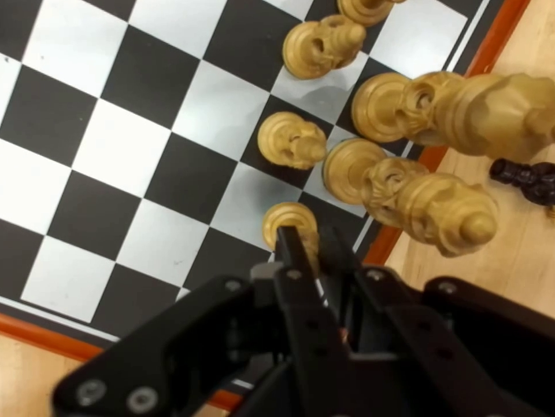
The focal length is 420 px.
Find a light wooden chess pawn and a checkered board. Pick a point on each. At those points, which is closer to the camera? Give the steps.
Light wooden chess pawn: at (323, 42), depth ≈ 17.2 cm
Checkered board: at (74, 184), depth ≈ 22.4 cm
Compare the depths: 17.2 < 22.4
Closer to the camera: light wooden chess pawn
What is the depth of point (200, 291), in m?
0.116
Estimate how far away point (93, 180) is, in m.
0.225
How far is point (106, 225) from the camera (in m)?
0.231
